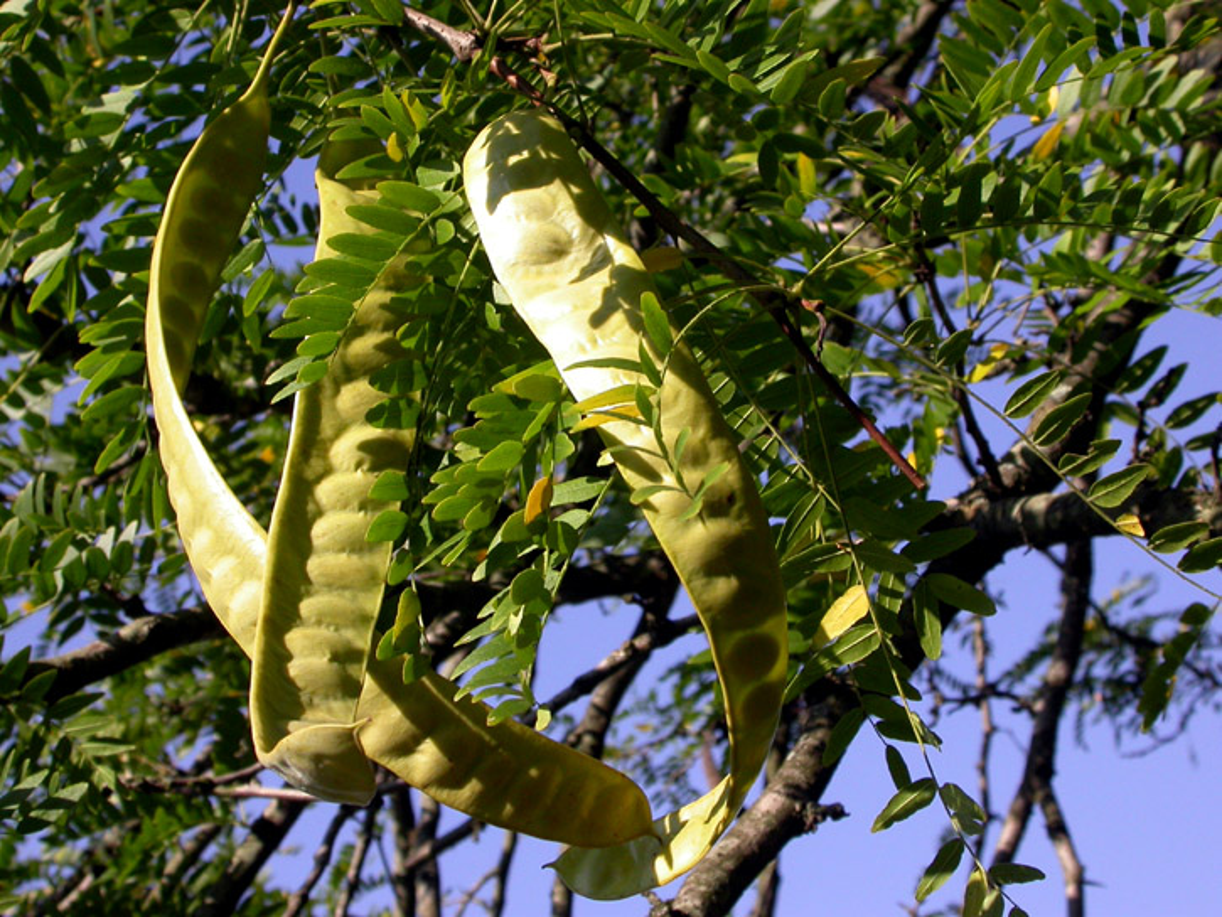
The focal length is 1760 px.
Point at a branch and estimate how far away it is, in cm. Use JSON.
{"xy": [698, 245], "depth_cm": 52.4}
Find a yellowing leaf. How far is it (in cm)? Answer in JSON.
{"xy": [607, 417], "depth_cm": 46.0}
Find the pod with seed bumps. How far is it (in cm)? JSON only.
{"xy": [707, 543], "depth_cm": 44.0}
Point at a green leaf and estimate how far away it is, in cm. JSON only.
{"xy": [927, 621], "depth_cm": 55.0}
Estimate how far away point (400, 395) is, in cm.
50.6
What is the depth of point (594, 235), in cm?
48.2
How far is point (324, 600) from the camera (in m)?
0.462
